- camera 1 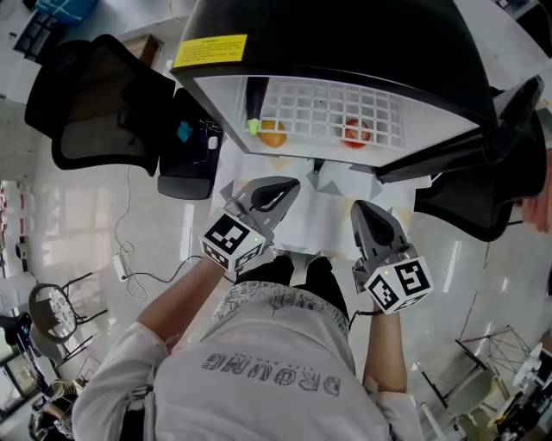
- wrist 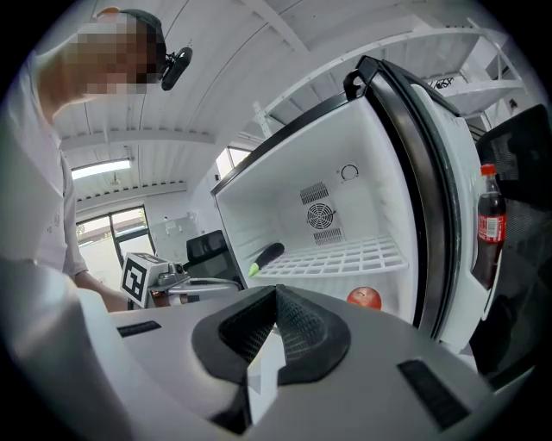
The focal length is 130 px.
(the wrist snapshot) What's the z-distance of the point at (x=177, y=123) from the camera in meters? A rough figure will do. Around 1.4m
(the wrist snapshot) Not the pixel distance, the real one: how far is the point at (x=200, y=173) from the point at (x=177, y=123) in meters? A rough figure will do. Around 1.5m
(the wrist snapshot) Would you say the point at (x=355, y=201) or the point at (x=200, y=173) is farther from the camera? The point at (x=200, y=173)
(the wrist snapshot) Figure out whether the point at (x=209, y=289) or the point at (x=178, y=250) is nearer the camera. The point at (x=209, y=289)
